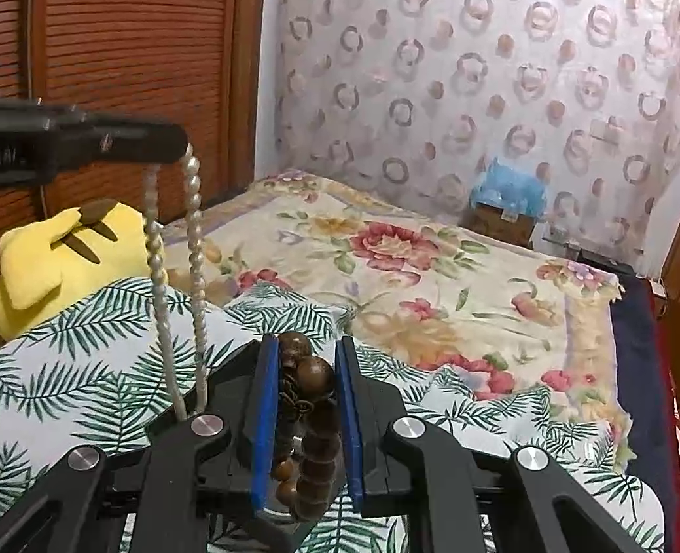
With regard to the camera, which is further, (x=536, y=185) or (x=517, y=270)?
(x=536, y=185)

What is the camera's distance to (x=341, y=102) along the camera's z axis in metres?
2.055

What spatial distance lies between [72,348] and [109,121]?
347mm

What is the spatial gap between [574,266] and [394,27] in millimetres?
1429

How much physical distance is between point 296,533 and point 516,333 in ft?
2.770

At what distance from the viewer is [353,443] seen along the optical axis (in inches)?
3.10

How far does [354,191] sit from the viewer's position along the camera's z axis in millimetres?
1506

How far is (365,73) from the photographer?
1926 mm

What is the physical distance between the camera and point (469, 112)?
71.68 inches

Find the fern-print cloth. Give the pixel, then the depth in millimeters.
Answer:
(2, 397), 282 millimeters

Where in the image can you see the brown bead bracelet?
(313,436)

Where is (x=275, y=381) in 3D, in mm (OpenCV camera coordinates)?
(-17, 28, 103)

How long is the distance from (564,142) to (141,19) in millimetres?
1849

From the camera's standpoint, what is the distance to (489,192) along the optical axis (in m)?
1.882

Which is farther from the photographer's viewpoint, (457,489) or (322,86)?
(322,86)

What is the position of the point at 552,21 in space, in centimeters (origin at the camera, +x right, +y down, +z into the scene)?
(104.1, -116.9, 143.1)

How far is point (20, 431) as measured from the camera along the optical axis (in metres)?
0.260

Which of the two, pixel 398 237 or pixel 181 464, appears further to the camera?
pixel 398 237

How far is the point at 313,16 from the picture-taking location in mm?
1867
